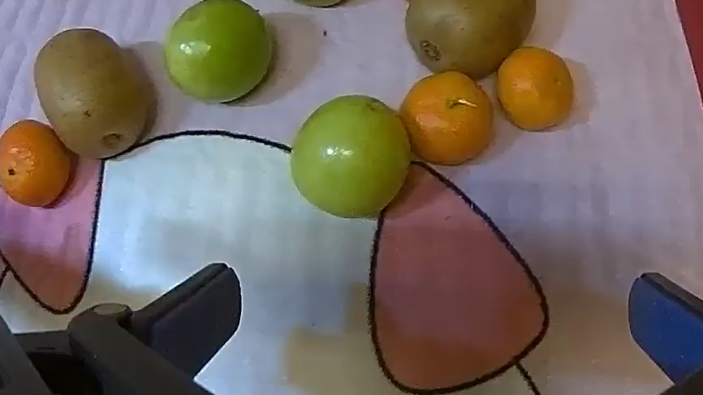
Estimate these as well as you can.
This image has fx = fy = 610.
**If the gripper drifted off the kiwi at column 473, row 10 and ended up over the green apple at column 351, row 154, which way did it drift, left or right?**
left

**If this photo were flipped left to right, would the kiwi at column 473, row 10 appear to the left or right of the green apple at column 351, row 154?**
left

